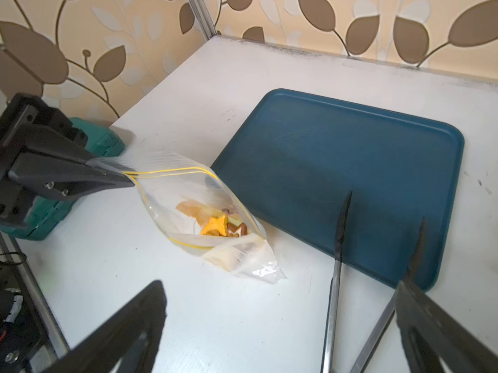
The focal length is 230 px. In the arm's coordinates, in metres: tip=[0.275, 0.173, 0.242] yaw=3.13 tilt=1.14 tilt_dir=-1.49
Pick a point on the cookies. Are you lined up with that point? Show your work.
Cookies: at (223, 226)
Spot straight below the gripper: (316, 337)
Offset right in the image ≈ -0.087 m
Offset up in the image ≈ 0.090 m
Image right, in the arm's axes = (cos(yaw), sin(yaw)) = (cos(3.13), sin(3.13)) = (-1.000, 0.012)
Image up, in the arm's axes = (-sin(yaw), cos(yaw)) = (-0.012, -1.000)
Move = offset right · image right + offset up · image up = -0.087 · (-1.000, 0.012) + 0.090 · (-0.012, -1.000) = (0.086, -0.091) m
Target = tip + move = (0.275, 0.173) + (0.086, -0.091) = (0.361, 0.082) m
Distance to move = √(0.086² + (-0.091)²) = 0.125 m
Lined up (within 0.02 m)? 0.125 ≥ 0.02, so no
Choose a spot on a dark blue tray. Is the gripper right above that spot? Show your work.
Dark blue tray: at (352, 161)
Spot straight below the gripper: (316, 337)
Offset right in the image ≈ 0.084 m
Offset up in the image ≈ 0.227 m
Image right, in the arm's axes = (cos(yaw), sin(yaw)) = (cos(3.13), sin(3.13)) = (-1.000, 0.012)
Image up, in the arm's axes = (-sin(yaw), cos(yaw)) = (-0.012, -1.000)
Move = offset right · image right + offset up · image up = 0.084 · (-1.000, 0.012) + 0.227 · (-0.012, -1.000) = (-0.087, -0.226) m
Target = tip + move = (0.275, 0.173) + (-0.087, -0.226) = (0.188, -0.053) m
Distance to move = √((-0.087)² + (-0.226)²) = 0.242 m
Lined up (within 0.02 m)? 0.242 ≥ 0.02, so no
